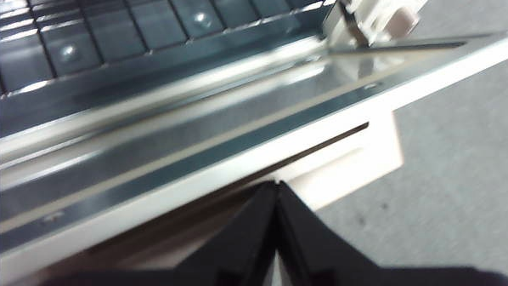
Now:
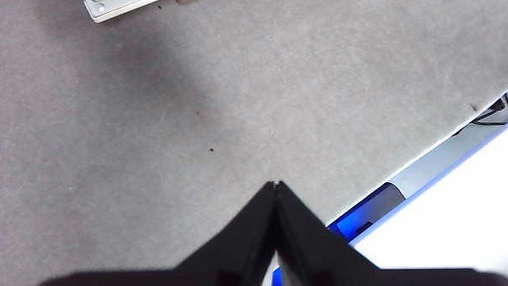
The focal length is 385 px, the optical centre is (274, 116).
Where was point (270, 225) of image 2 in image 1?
on the gripper
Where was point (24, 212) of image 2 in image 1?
out of view
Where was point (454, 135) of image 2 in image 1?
out of view
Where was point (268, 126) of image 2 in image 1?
out of view
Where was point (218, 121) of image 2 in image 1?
out of view
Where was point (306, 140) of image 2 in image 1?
out of view
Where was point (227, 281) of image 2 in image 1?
on the gripper
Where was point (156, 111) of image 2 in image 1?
out of view
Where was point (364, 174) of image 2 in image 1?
out of view
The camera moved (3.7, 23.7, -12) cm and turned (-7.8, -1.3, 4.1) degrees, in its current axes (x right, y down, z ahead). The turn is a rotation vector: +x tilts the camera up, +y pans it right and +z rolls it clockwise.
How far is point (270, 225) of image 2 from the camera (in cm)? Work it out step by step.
In image 1: it moves with the camera, so can't triangulate
Depth ≈ 10.6 cm
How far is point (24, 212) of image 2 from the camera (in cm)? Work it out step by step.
In image 1: out of view, so can't triangulate
Depth ≈ 30.4 cm
